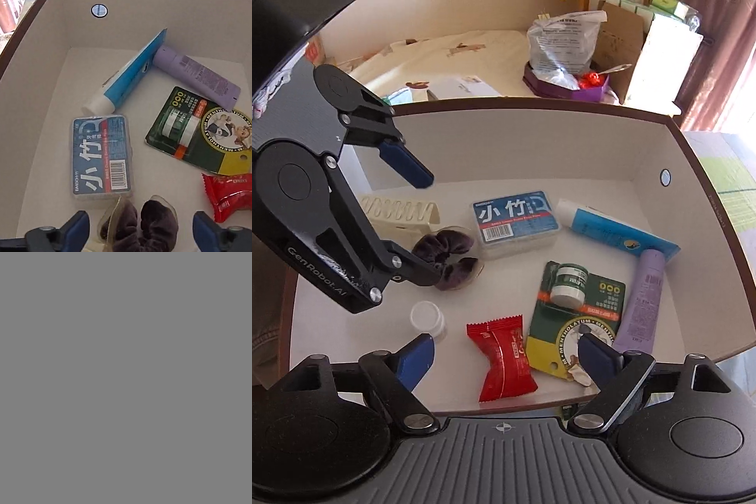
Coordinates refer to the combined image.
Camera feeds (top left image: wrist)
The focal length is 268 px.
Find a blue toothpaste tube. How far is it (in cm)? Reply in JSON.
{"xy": [133, 70], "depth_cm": 28.1}
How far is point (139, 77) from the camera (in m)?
0.299
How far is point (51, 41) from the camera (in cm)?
26.4
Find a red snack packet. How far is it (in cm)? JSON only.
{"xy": [241, 197], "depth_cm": 22.1}
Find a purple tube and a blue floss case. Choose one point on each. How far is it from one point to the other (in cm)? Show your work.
Purple tube: at (198, 72), depth: about 29.8 cm
Blue floss case: at (103, 156), depth: about 23.1 cm
Offset across the image: about 13.9 cm
Depth offset = 29.8 - 23.1 = 6.7 cm
Straight-line distance = sqrt(offset across the image^2 + depth offset^2) = sqrt(13.9^2 + 6.7^2) = 15.4 cm
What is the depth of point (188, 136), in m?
0.252
